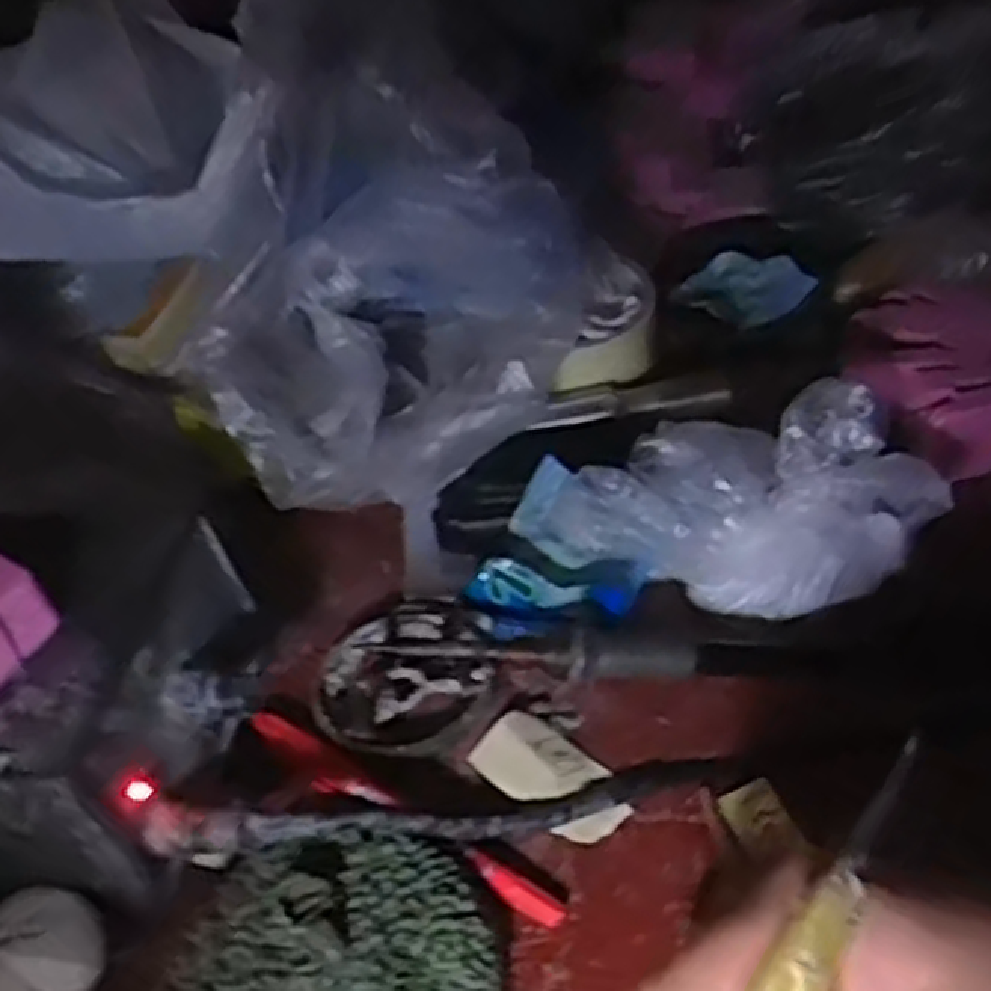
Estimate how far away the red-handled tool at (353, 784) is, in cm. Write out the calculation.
Edges: (250, 723), (564, 920)
Actual size across the line of sight ≈ 13.3 cm
Size in pixels = √((564 - 250)² + (920 - 723)²) = 371 px
Focal length ≈ 1130 px
Depth = focal length · actual size / size in pixels = 1130 · 13.3 / 371 = 40.5 cm
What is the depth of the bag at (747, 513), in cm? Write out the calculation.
Edges: (560, 549), (905, 453)
Actual size across the line of sight ≈ 14.8 cm
Size in pixels = √((905 - 560)² + (549 - 453)²) = 358 px
Depth = focal length · actual size / size in pixels = 1130 · 14.8 / 358 = 46.7 cm
